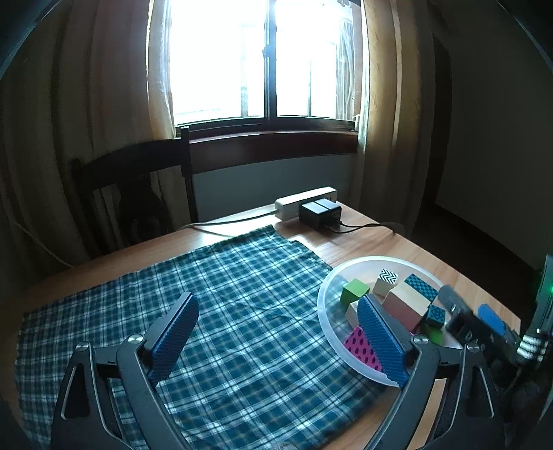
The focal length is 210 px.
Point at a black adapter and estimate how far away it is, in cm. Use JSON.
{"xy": [321, 213], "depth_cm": 45.0}
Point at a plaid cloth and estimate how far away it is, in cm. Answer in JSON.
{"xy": [258, 377], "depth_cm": 19.7}
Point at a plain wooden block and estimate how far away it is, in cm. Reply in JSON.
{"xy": [404, 303], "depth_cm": 23.0}
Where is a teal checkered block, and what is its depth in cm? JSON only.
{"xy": [421, 286], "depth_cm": 26.5}
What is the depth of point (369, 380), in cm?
18.2
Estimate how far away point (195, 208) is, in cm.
64.2
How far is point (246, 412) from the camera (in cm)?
16.0
